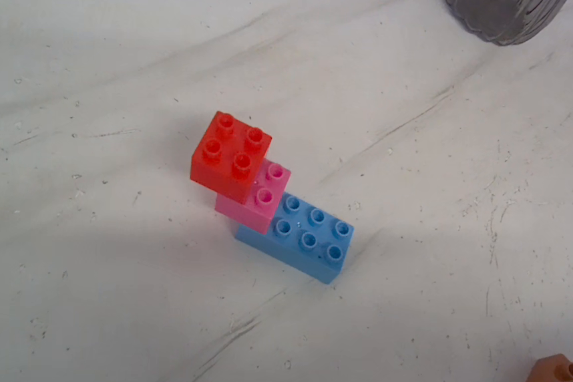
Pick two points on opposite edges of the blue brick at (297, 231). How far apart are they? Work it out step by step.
Real size: about 3.5 cm
Edge pixels: (283, 262), (311, 205)
Apparent size = sqrt((311 - 283)^2 + (262 - 205)^2) = 64 px
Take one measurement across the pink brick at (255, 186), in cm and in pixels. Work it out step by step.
Real size: about 3.5 cm
Edge pixels: (238, 221), (268, 161)
Apparent size = sqrt((268 - 238)^2 + (221 - 161)^2) = 67 px
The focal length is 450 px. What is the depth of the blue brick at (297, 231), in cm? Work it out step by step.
Distance from the camera = focal length * real size / apparent size = 450 * 3.5 / 64 = 24.6 cm
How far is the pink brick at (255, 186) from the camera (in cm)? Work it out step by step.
Distance from the camera = focal length * real size / apparent size = 450 * 3.5 / 67 = 23.5 cm
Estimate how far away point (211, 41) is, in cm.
32.5
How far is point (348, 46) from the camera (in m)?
0.36
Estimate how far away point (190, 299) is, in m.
0.25
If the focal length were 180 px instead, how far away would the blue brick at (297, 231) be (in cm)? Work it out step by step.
Distance from the camera = focal length * real size / apparent size = 180 * 3.5 / 64 = 9.8 cm
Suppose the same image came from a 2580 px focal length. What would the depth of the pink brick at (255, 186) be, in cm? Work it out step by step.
Distance from the camera = focal length * real size / apparent size = 2580 * 3.5 / 67 = 134.8 cm
